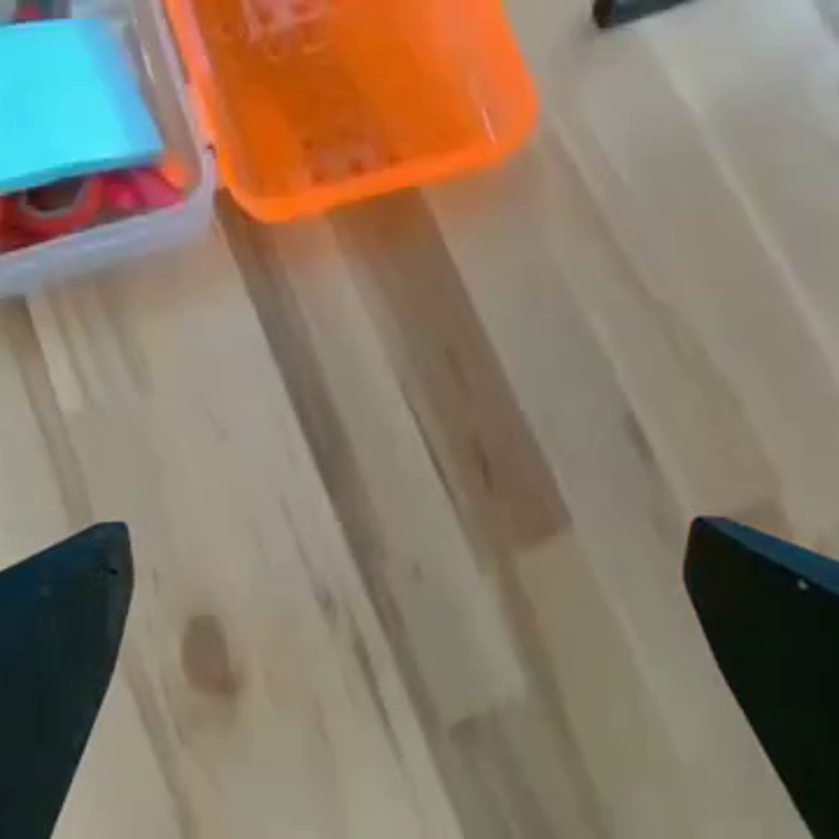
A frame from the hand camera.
Prompt: How big is the gap between the gripper tips and the light blue square notepad near 40,103?
A: 110.2 centimetres
B: 54.3 centimetres
C: 26.7 centimetres
Response: C

Prompt: If the end effector travels 68 centimetres straight along where it's pointed, does it stop short of the orange lid near 362,94?
A: No
B: Yes
Response: A

Prompt: Which way should you move, and how far in each direction, so you point directly at the orange lid near 362,94?
A: 0.4 centimetres left and 7.5 centimetres down
B: 0.4 centimetres left and 7.5 centimetres up
Response: B

